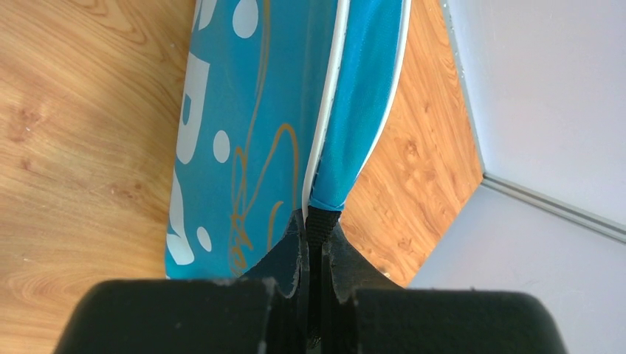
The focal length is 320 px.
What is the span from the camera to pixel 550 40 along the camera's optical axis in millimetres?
424

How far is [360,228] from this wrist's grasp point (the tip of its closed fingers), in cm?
41.8

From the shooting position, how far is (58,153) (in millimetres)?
241

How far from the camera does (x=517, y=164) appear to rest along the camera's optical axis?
726mm

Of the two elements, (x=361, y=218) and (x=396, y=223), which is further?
(x=396, y=223)

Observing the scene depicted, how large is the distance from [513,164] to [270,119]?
2.464 ft

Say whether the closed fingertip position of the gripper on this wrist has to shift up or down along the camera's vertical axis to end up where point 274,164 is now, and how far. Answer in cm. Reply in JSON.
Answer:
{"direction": "up", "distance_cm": 2.5}

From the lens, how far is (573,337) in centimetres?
64.7

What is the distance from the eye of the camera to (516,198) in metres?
0.82

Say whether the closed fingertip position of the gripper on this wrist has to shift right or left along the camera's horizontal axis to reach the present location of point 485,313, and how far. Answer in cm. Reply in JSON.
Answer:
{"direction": "right", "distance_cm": 1.8}

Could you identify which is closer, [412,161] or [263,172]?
[263,172]

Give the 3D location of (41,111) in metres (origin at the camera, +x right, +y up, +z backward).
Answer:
(-0.198, 0.049, -0.225)

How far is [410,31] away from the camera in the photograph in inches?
17.05

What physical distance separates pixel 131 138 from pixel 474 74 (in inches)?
21.53

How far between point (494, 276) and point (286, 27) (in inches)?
32.23

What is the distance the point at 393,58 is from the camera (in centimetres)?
11.1

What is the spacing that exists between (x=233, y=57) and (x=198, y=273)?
0.17 m

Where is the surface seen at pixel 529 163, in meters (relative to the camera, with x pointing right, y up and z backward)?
(0.463, 0.037, -0.695)

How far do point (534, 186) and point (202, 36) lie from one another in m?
0.82

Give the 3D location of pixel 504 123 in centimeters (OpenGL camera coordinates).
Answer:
(36.9, 11.3, -63.0)

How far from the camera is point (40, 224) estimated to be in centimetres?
25.2

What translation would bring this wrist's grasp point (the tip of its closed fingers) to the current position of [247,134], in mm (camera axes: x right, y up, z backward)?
(-38, 43, -29)

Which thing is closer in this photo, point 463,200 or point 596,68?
point 596,68

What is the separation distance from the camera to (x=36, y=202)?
24.4 cm

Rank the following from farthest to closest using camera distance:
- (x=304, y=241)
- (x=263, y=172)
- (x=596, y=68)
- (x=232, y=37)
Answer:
(x=596, y=68), (x=232, y=37), (x=263, y=172), (x=304, y=241)

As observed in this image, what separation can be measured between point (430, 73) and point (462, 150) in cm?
24.4

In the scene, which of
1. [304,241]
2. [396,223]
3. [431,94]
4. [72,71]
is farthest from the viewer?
[396,223]
